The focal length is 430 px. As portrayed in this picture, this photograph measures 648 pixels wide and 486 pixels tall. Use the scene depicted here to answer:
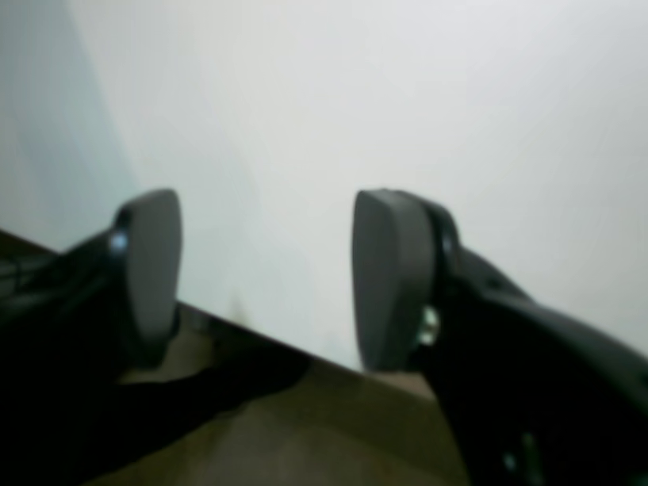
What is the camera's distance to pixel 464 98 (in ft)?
0.475

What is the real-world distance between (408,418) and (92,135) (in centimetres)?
86.7

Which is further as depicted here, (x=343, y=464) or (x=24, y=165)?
(x=343, y=464)

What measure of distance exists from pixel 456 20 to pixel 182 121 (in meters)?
0.112

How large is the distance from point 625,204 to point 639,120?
2.4 cm

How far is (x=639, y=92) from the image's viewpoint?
13.0 centimetres

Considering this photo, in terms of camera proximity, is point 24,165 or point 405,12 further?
point 24,165

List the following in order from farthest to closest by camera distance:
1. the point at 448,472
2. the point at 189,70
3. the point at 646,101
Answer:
the point at 448,472, the point at 189,70, the point at 646,101

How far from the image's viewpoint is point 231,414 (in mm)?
1053

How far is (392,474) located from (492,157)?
0.944 metres

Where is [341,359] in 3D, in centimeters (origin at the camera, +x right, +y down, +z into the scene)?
(0.6, 4.4, 16.6)

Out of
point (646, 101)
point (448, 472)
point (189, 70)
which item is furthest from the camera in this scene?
point (448, 472)

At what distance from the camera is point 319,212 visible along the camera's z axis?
0.164m

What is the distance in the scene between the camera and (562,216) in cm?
13.8

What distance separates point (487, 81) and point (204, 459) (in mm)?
1193

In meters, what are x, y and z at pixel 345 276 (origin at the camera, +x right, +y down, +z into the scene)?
(0.007, 0.012, 0.163)

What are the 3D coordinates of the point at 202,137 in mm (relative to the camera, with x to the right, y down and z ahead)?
(-52, -45, 179)

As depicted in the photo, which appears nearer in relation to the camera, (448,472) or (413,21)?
(413,21)

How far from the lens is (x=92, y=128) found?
20.1 centimetres

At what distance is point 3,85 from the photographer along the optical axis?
220 mm

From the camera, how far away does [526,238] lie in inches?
5.59

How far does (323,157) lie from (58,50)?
156mm

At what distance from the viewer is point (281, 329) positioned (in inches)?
6.85
